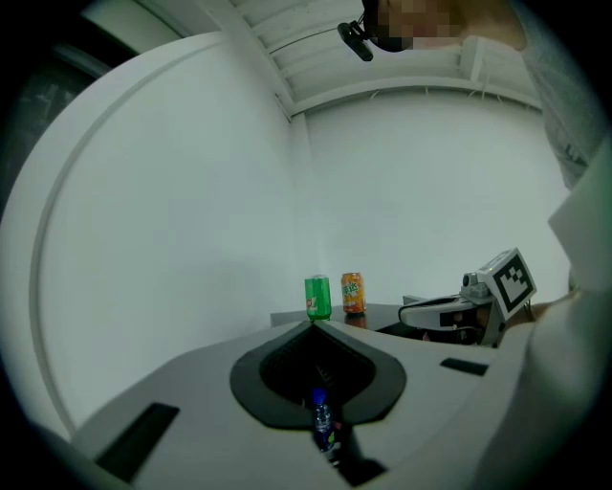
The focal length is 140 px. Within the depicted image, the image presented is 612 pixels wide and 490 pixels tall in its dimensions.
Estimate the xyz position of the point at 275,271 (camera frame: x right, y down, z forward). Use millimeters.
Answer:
(-141, 116, 640)

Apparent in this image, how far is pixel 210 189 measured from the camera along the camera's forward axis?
0.385m

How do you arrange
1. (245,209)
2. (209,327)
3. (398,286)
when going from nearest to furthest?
1. (209,327)
2. (245,209)
3. (398,286)

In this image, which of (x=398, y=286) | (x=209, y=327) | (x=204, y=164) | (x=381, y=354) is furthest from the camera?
(x=398, y=286)

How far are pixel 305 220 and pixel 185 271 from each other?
0.675 metres

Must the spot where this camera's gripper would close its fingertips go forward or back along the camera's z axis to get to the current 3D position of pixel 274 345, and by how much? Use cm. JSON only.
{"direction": "back", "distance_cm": 4.4}

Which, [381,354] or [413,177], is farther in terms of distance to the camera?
[413,177]

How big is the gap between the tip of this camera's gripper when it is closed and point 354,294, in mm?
289

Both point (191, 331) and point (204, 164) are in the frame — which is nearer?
point (191, 331)

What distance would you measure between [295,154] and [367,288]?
1078 mm

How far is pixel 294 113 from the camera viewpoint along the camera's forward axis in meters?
1.158

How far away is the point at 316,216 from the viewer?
2.845 feet

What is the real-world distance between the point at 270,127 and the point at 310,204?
0.597 metres

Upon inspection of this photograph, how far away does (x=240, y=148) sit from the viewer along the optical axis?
0.522 metres

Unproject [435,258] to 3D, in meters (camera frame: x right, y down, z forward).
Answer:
(0.679, 0.070, 0.613)

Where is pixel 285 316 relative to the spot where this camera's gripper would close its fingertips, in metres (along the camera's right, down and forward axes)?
(-0.075, 0.165, 0.308)

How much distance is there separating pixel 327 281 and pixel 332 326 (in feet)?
0.873

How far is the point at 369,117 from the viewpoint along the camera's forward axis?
936 millimetres

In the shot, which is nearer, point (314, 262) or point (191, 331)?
point (191, 331)

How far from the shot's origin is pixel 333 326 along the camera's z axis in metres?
0.095

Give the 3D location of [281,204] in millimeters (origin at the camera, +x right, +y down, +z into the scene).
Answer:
(-143, -234, 788)

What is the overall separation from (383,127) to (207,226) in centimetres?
135.1

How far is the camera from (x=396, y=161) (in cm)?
79.0

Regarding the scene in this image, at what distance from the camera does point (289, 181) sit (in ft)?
3.054

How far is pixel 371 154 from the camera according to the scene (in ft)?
2.816

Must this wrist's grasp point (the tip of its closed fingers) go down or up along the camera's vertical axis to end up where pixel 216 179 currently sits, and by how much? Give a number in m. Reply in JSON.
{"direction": "up", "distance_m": 0.273}

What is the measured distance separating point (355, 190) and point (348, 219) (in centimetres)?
19.9
